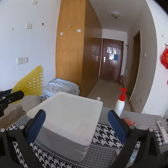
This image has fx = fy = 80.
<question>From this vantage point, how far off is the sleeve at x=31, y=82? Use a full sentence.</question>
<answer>The camera's distance to the sleeve at x=31, y=82 comes out to 132mm.</answer>
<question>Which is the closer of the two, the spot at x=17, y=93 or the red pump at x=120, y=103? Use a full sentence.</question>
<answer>Of the spot at x=17, y=93 and the red pump at x=120, y=103, the shallower in depth is the spot at x=17, y=93.</answer>
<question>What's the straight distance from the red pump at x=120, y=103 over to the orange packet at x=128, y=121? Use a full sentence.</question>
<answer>Going straight from the red pump at x=120, y=103 to the orange packet at x=128, y=121 covers 152mm.</answer>
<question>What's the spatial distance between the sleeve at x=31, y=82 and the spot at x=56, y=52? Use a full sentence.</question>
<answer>The 3D distance between the sleeve at x=31, y=82 and the spot at x=56, y=52 comes to 1518mm.</answer>
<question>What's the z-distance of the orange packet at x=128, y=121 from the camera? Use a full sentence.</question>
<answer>In camera coordinates, the orange packet at x=128, y=121 has a depth of 340mm.</answer>
